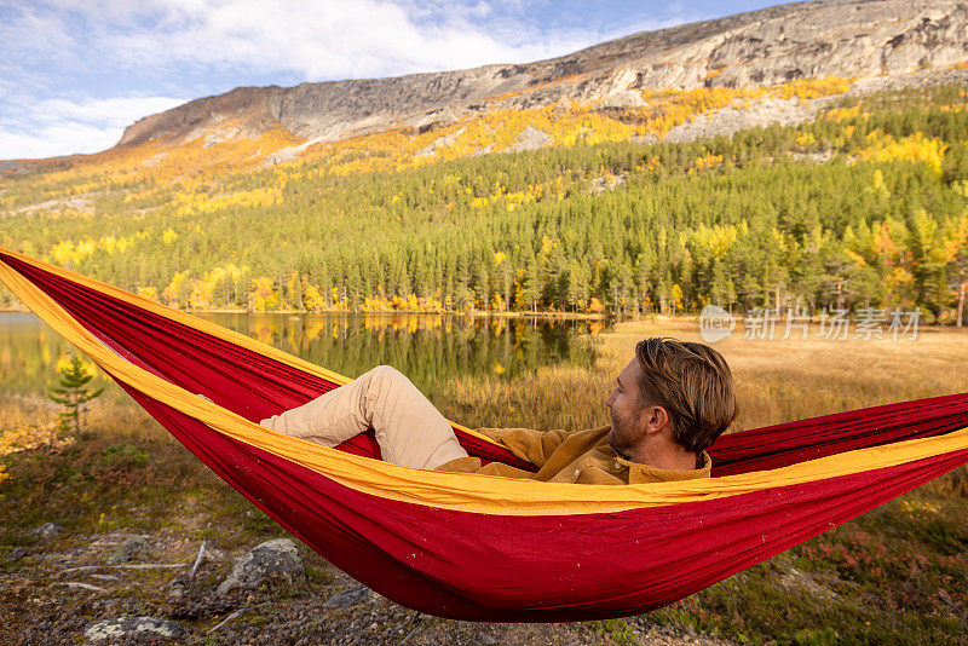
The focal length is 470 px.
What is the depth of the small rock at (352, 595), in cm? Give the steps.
Edge pixels: (325, 607), (369, 589)
Real size ≈ 25.7 cm
Size in the image = √((369 - 325)² + (607 - 589)²) = 48 px
Distance = focal length · real size / size in the image = 470 · 25.7 / 48 = 251.6 cm
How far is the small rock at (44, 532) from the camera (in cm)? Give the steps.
Edge pixels: (32, 537), (61, 526)
Real size ≈ 22.1 cm
Size in the image = √((61 - 32)² + (537 - 526)²) = 31 px
Distance = focal length · real size / size in the image = 470 · 22.1 / 31 = 335.1 cm
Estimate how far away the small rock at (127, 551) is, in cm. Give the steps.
Edge pixels: (111, 564), (146, 536)
Real size ≈ 30.4 cm
Size in the image = √((146 - 111)² + (564 - 536)²) = 45 px
Distance = focal length · real size / size in the image = 470 · 30.4 / 45 = 317.5 cm
